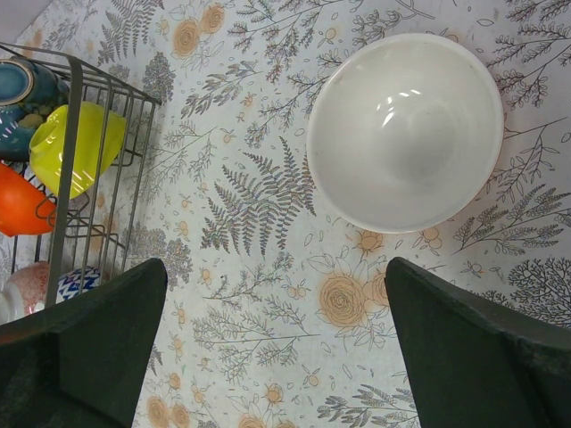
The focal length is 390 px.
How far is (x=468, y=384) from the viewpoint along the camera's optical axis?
8.5cm

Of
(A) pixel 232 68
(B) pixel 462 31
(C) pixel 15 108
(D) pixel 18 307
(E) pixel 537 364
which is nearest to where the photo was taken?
(E) pixel 537 364

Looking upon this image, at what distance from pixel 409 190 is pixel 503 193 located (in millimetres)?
59

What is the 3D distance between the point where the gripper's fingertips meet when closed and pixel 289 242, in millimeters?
191

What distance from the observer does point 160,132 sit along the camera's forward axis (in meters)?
0.436

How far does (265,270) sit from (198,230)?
94 millimetres

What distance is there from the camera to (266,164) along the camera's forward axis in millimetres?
353

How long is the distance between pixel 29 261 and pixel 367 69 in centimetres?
63.4

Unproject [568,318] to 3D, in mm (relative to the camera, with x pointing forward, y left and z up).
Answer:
(230, -169, -62)

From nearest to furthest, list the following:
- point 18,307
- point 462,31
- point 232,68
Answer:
point 462,31 < point 232,68 < point 18,307

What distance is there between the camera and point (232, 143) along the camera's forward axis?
0.375m

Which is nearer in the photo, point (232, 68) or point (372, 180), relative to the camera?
point (372, 180)

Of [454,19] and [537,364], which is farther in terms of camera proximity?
[454,19]

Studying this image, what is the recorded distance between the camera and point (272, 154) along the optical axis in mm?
349

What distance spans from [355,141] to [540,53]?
0.122m

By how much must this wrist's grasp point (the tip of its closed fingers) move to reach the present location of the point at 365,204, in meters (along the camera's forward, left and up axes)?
(0.113, -0.058, 0.026)

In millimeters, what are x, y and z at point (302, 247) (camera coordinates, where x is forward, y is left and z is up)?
(332, -15, -29)

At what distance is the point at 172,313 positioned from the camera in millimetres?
429

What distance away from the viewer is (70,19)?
1.784 feet

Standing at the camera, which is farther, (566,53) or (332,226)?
(332,226)

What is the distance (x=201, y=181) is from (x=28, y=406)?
0.343 m

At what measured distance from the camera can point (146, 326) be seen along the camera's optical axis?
12.6 cm

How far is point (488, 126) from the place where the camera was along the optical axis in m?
0.214

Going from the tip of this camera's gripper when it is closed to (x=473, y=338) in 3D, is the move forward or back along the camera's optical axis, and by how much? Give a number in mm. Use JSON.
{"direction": "back", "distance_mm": 66}

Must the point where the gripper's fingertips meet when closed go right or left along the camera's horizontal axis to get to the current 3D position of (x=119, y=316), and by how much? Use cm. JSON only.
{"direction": "left", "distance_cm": 4.2}

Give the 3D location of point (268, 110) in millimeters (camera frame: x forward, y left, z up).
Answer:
(351, 15, 94)

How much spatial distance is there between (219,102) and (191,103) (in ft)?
0.132
